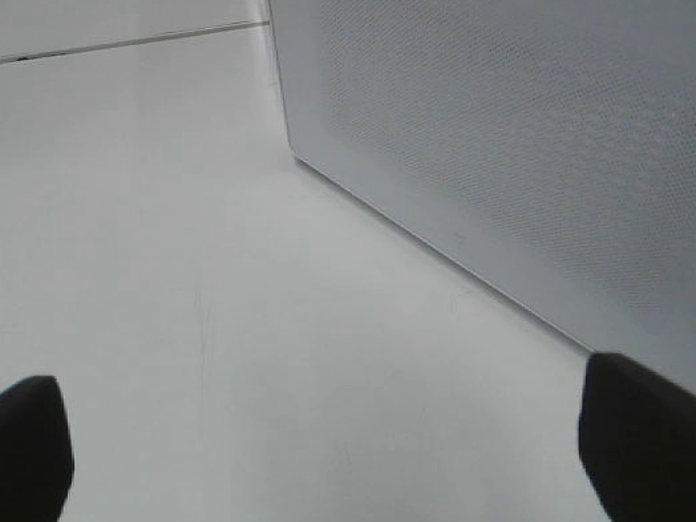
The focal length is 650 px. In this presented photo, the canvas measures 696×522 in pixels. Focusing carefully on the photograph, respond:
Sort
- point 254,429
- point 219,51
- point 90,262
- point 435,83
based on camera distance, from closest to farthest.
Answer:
point 435,83 → point 254,429 → point 90,262 → point 219,51

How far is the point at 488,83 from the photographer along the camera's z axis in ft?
1.107

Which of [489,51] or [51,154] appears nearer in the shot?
[489,51]

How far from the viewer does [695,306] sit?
1.059 ft

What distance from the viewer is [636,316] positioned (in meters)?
0.358

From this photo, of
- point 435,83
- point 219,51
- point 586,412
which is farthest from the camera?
point 219,51

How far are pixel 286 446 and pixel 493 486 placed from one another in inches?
4.75

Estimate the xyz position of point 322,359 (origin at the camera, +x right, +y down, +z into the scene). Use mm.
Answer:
(-17, 65, 431)

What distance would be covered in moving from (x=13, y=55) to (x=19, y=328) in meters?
0.369

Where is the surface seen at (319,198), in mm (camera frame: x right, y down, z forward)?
(-23, -50, 524)

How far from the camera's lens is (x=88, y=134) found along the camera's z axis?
596mm

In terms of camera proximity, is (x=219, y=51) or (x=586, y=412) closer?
(x=586, y=412)

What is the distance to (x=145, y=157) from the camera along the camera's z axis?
22.50 inches

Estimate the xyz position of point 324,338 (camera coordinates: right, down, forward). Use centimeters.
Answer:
(-1.6, 5.2, 44.1)

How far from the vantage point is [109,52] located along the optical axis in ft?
2.232

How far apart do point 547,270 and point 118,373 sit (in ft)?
0.924

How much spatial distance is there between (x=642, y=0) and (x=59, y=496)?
25.7 centimetres

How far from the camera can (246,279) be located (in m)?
0.477

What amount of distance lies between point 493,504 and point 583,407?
26.8 cm

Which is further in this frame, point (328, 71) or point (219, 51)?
point (219, 51)

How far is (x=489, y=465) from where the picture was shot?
14.95 inches

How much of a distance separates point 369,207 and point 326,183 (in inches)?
1.81

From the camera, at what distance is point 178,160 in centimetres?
56.6
